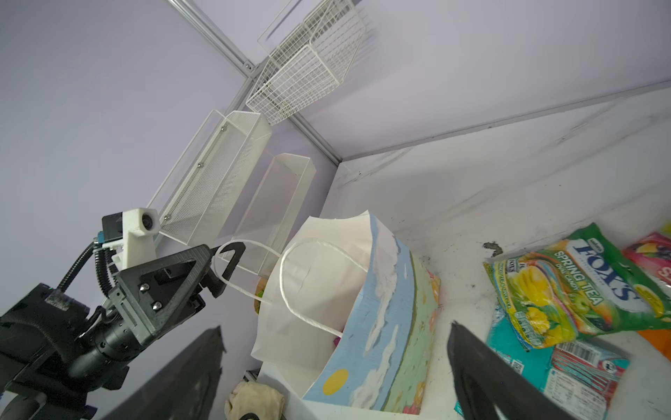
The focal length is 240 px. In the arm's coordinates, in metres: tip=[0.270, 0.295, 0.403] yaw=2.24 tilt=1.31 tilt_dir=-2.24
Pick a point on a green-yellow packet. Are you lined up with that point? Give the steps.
Green-yellow packet: pixel (566, 287)
Where the gripper would land if it went straight down: (531, 413)
Gap right in the image ≈ 0.104 m
Gap up in the image ≈ 0.110 m
Image right, in the arm's axes = (cos(yaw), sin(yaw)) = (cos(2.24), sin(2.24)) = (-0.620, 0.784)
Image up, in the arm's axes = (-sin(yaw), cos(yaw)) = (-0.784, -0.620)
Move = gap right × image right + gap up × image up = 0.104 × (-0.620, 0.784) + 0.110 × (-0.784, -0.620) = (-0.151, 0.013) m
Target = tip + move = (0.270, 0.295) + (-0.151, 0.013) = (0.119, 0.308) m
Length of the move = √((-0.151)² + 0.013²) = 0.152 m
Lined up (within 0.02 m)? 0.152 ≥ 0.02, so no
